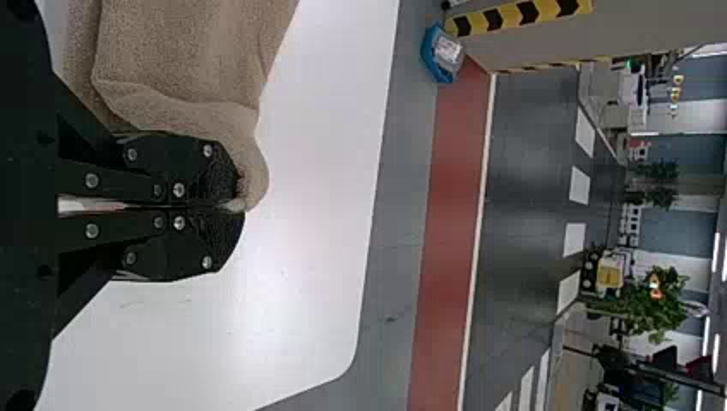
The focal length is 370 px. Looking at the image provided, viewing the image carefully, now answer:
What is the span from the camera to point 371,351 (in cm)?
196.5

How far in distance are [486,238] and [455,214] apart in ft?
2.249

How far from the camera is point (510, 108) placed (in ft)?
11.017

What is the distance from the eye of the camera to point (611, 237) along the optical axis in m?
11.128

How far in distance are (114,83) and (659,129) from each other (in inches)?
583.33

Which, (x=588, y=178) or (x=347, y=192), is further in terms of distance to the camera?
(x=588, y=178)

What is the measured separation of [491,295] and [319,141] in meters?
3.298

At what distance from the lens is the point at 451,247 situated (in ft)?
8.665

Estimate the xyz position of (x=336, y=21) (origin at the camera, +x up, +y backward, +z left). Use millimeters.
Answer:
(231, -468, 41)

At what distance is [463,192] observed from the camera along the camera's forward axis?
8.933 ft

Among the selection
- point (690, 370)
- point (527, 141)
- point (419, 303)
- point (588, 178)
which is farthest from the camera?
point (588, 178)

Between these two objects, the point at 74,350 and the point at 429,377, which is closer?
the point at 74,350

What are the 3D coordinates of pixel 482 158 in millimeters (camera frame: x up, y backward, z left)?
(361, -2945, -898)

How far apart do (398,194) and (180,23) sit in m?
1.765

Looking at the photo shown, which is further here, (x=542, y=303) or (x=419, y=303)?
(x=542, y=303)

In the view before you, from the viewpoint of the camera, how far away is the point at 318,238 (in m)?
0.473

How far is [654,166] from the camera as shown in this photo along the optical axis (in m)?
11.861

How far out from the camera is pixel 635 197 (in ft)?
40.038

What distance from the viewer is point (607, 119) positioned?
7147 mm

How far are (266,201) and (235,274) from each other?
8.4cm

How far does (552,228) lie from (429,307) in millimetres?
3495

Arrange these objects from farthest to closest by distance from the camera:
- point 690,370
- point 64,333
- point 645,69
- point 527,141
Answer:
point 645,69 > point 690,370 > point 527,141 > point 64,333

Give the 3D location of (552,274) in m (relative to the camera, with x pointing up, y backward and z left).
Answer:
(-1.040, -5.425, -2.692)
